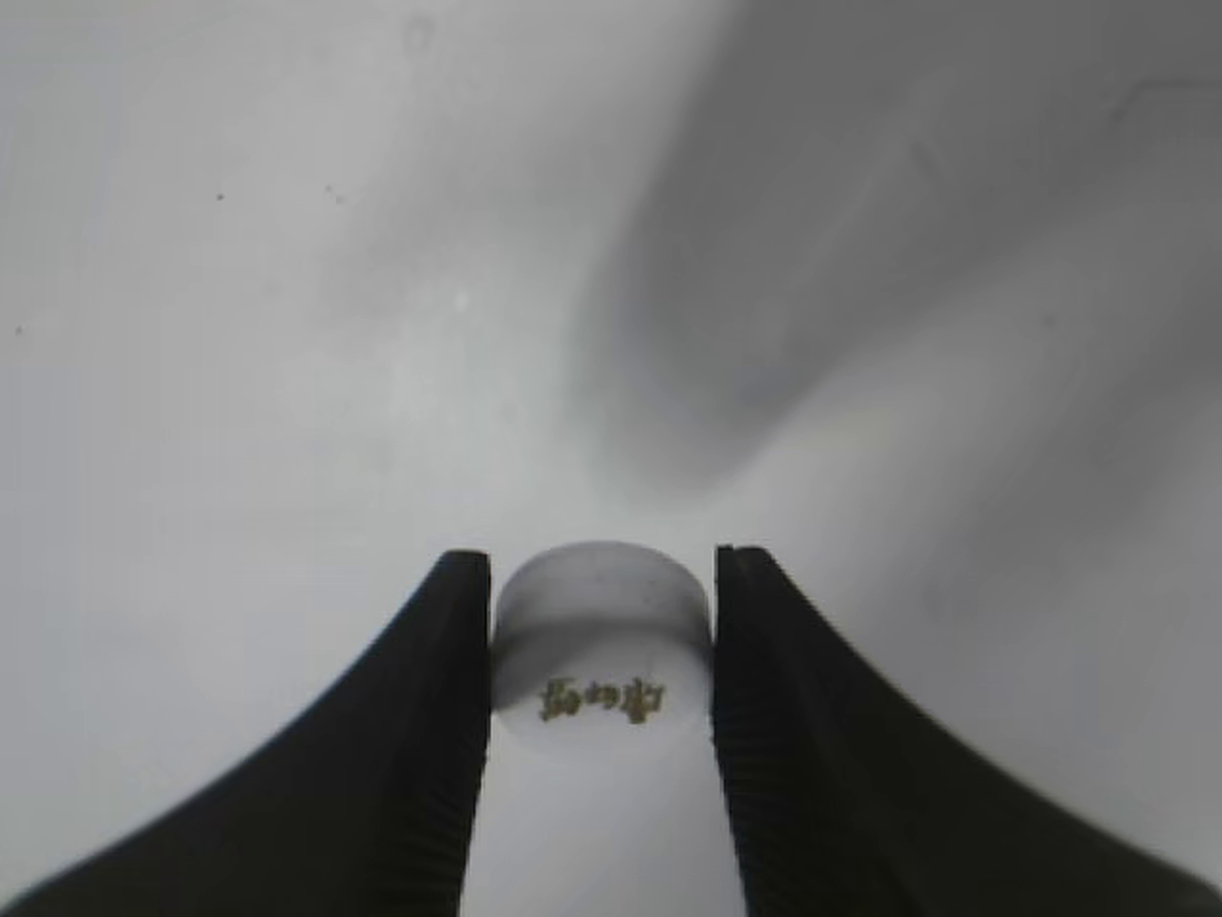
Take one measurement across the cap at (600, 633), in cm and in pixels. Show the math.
True size ≈ 2.6 cm
Endpoints: (596, 541), (605, 745)
Apparent size = sqrt((605 - 596)^2 + (745 - 541)^2) = 204 px
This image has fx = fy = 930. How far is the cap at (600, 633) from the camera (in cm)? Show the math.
Depth = focal length * true size / apparent size = 930 * 2.6 / 204 = 11.9 cm
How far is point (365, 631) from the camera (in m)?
0.184
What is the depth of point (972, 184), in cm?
13.5
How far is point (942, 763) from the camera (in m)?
0.073
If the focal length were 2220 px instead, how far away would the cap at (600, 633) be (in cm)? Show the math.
Depth = focal length * true size / apparent size = 2220 * 2.6 / 204 = 28.3 cm
